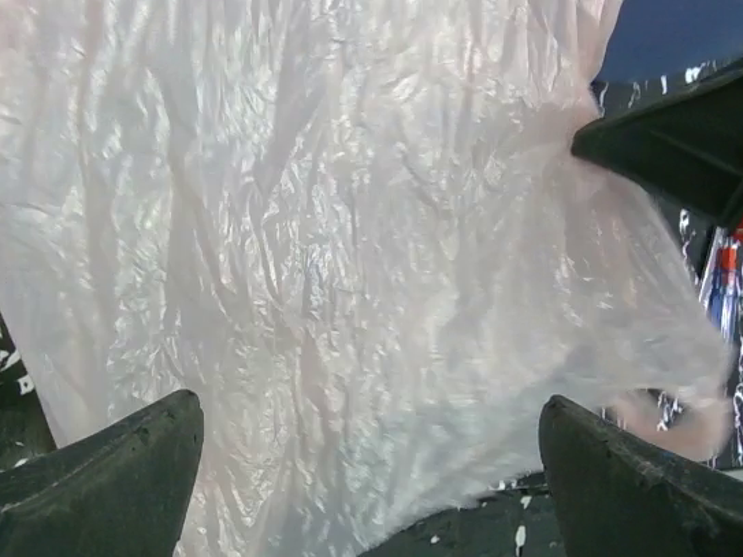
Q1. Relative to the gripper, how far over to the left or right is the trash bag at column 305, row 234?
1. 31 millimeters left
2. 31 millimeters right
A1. 1

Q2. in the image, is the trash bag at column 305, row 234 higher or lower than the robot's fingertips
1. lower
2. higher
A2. 2

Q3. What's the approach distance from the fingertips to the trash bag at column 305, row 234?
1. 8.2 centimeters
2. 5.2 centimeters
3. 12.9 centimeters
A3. 3

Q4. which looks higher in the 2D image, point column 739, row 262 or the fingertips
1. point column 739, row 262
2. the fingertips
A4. 1

